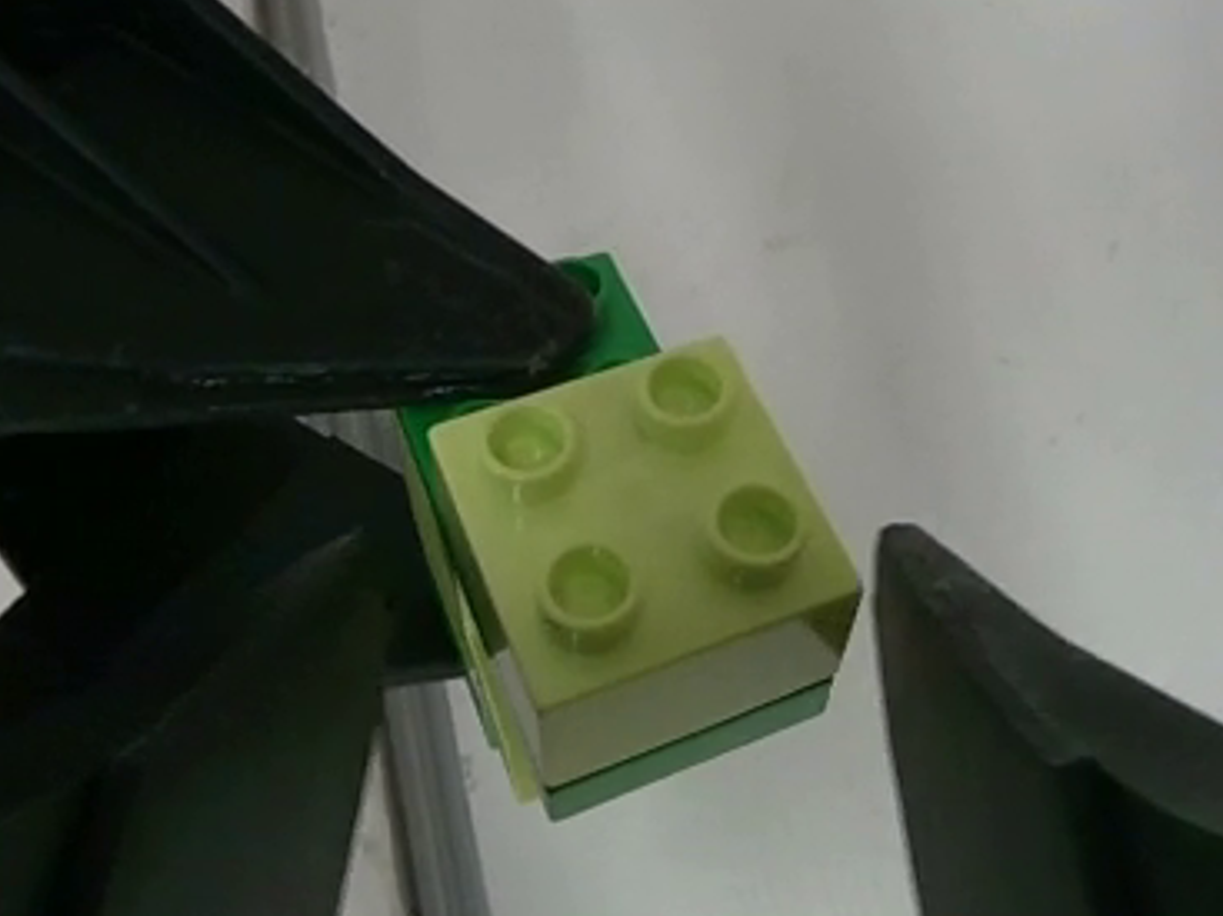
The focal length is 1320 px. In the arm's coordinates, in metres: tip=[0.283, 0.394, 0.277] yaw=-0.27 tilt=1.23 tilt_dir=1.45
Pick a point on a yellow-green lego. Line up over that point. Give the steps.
Yellow-green lego: at (651, 561)
Spot straight below the gripper: (630, 559)
Gap right in the picture ≈ 0.015 m
Gap up in the picture ≈ -0.006 m
Picture right, in the arm's axes = (cos(yaw), sin(yaw)) = (cos(-0.27), sin(-0.27)) = (0.964, -0.267)
Picture up, in the arm's axes = (-sin(yaw), cos(yaw)) = (0.267, 0.964)
Move = gap right × picture right + gap up × picture up = 0.015 × (0.964, -0.267) + (-0.006) × (0.267, 0.964) = (0.013, -0.010) m
Target = tip + move = (0.283, 0.394) + (0.013, -0.010) = (0.296, 0.384) m
Distance to move = √(0.013² + (-0.010)²) = 0.016 m
Lined up already (within 0.02 m)? 0.016 < 0.02, so yes
